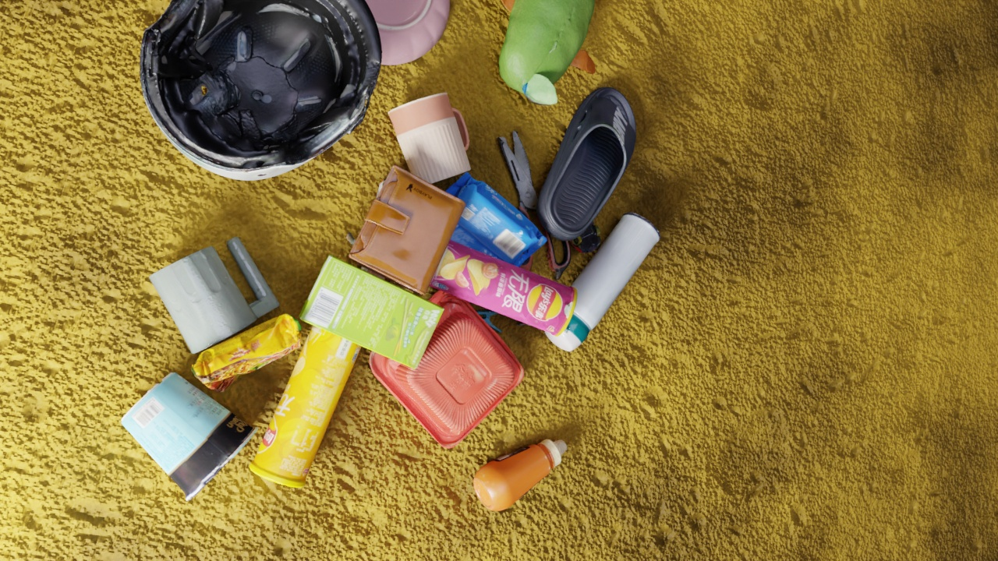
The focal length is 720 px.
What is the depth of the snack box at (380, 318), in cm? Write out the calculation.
Opposite edges: (312, 285), (430, 339)
True size across the line of sight ≈ 15.8 cm
Size in pixels = sqrt((430 - 312)^2 + (339 - 285)^2) = 130 px
Depth = focal length * true size / size in pixels = 720 * 15.8 / 130 = 87.5 cm
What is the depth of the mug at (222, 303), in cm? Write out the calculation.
Opposite edges: (170, 316), (257, 268)
True size across the line of sight ≈ 11.9 cm
Size in pixels = sqrt((257 - 170)^2 + (316 - 268)^2) = 99 px
Depth = focal length * true size / size in pixels = 720 * 11.9 / 99 = 86.5 cm
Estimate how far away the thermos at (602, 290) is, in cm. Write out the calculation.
Opposite edges: (646, 220), (554, 345)
True size across the line of sight ≈ 23.0 cm
Size in pixels = sqrt((646 - 554)^2 + (345 - 220)^2) = 155 px
Depth = focal length * true size / size in pixels = 720 * 23.0 / 155 = 106.8 cm
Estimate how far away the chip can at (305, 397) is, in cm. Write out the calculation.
Opposite edges: (336, 334), (274, 482)
True size across the line of sight ≈ 20.1 cm
Size in pixels = sqrt((336 - 274)^2 + (482 - 334)^2) = 160 px
Depth = focal length * true size / size in pixels = 720 * 20.1 / 160 = 90.5 cm
